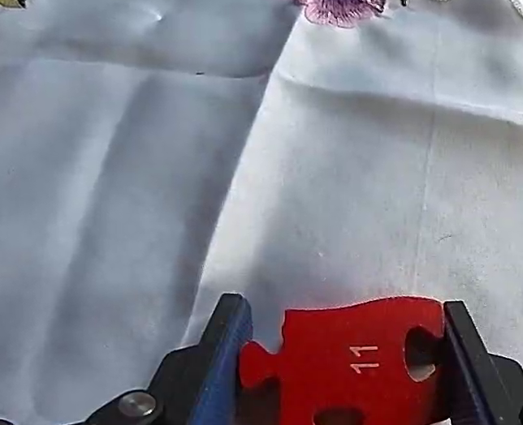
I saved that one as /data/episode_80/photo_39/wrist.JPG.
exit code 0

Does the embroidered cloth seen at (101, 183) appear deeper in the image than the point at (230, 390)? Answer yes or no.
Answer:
Yes.
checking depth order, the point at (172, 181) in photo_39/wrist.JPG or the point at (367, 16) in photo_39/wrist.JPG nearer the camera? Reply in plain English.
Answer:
That would be the point at (172, 181) in photo_39/wrist.JPG.
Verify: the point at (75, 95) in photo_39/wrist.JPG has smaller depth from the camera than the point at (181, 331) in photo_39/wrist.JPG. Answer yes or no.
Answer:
No.
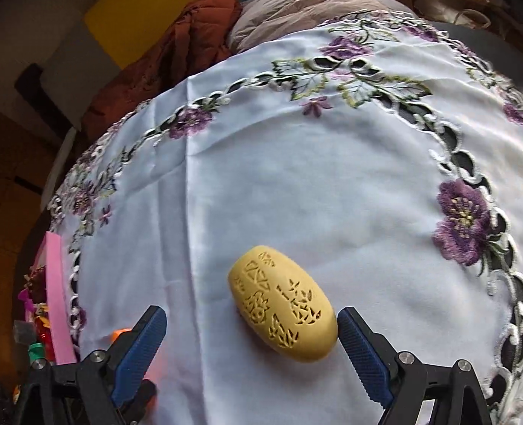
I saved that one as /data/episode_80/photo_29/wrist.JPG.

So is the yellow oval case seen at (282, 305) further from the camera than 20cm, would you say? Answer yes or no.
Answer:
No.
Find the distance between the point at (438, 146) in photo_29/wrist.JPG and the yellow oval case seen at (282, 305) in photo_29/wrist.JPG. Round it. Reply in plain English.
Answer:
About 17cm, straight-line.
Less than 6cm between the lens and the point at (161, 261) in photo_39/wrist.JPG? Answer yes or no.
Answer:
No.
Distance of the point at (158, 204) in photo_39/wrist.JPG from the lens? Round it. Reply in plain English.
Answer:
It's 14cm away.
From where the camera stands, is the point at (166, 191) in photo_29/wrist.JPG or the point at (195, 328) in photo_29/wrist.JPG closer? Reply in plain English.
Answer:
The point at (195, 328) in photo_29/wrist.JPG, it seems.
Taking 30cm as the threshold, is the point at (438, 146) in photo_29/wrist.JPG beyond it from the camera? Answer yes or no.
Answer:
No.
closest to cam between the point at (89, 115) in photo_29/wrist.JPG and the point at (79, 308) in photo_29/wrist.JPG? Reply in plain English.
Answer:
I'd say the point at (79, 308) in photo_29/wrist.JPG.
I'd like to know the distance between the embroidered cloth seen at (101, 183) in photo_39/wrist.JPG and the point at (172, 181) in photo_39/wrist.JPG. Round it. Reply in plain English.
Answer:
roughly 2cm
